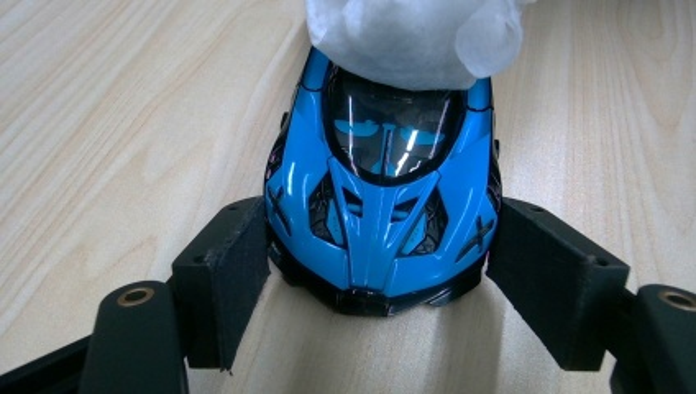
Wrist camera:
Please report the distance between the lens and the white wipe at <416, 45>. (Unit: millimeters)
Estimated at 84 millimeters.
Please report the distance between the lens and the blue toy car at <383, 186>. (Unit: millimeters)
Estimated at 88 millimeters.
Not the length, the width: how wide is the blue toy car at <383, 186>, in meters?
It's about 0.058 meters across.
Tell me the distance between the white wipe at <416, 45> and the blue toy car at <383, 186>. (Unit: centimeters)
Roughly 3.4 centimeters.
